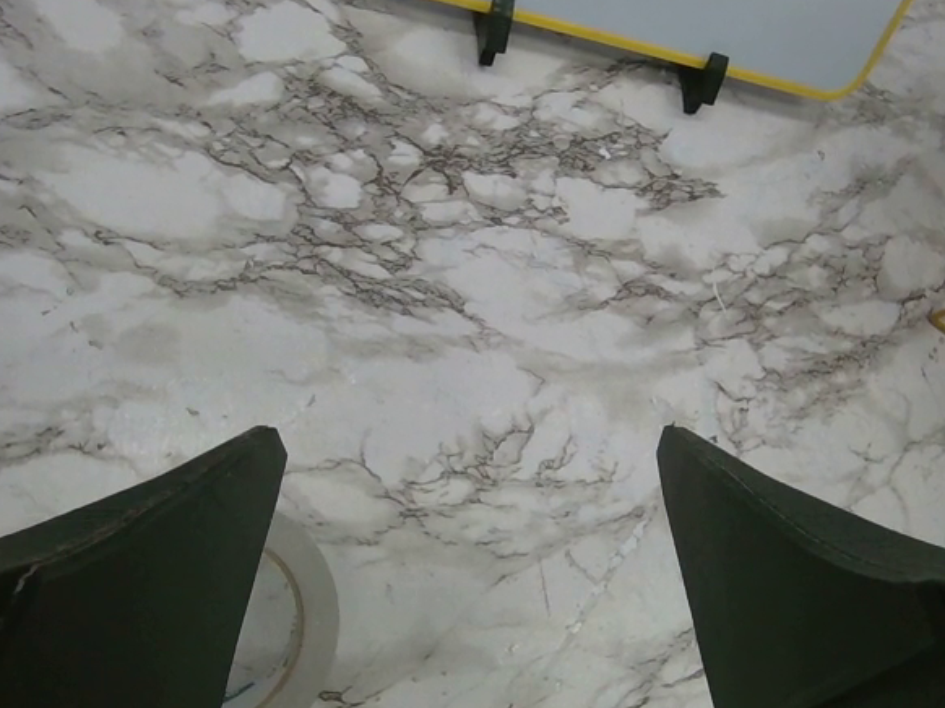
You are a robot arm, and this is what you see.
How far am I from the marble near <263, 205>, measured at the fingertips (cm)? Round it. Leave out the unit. 24
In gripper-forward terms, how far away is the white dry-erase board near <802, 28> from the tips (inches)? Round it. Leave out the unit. 14
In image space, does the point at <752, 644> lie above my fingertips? no
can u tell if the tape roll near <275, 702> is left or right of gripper left
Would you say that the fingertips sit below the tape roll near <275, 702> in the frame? no
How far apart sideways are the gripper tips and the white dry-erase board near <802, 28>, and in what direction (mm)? 208 right
